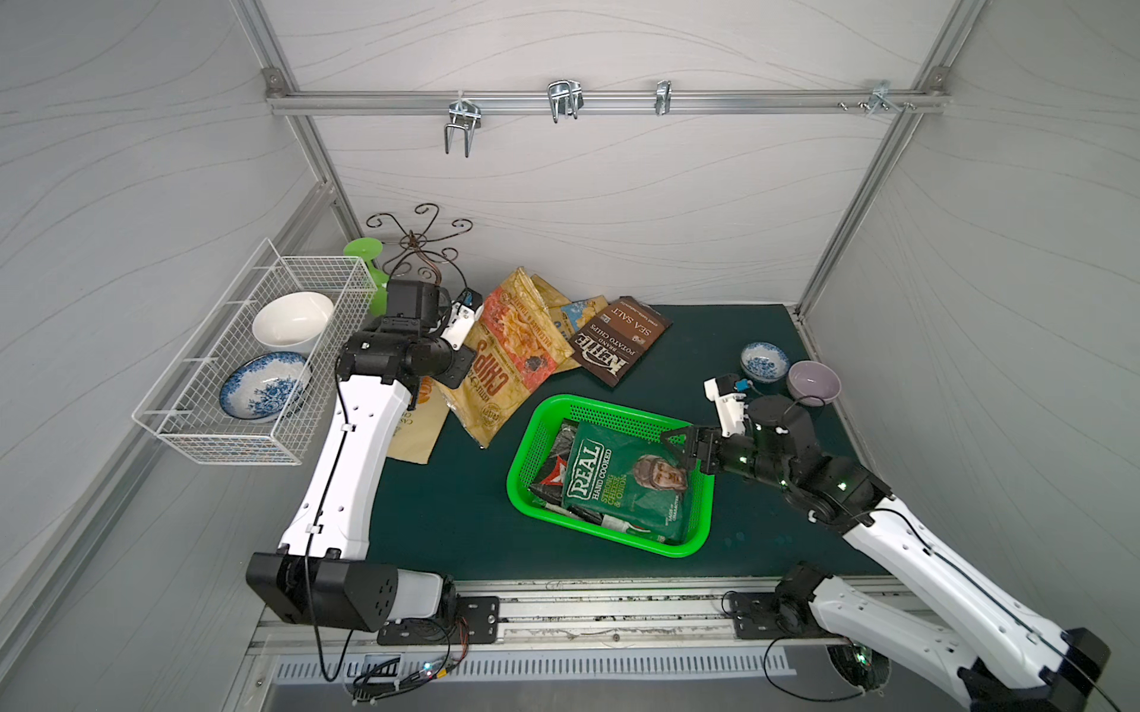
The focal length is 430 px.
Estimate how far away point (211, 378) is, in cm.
62.4
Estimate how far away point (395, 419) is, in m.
0.480
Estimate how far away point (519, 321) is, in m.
0.880
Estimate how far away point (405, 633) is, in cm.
73.9
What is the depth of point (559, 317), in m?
1.205
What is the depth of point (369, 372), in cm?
48.4
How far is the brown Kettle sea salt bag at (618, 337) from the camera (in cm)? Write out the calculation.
Endpoints: (595, 315), (640, 359)
Physical size ≈ 17.5 cm
Size in pixels = √((640 - 595)² + (359 - 315)²) = 63 px
Depth = focal length × physical size / size in pixels = 430 × 17.5 / 63 = 119.4 cm
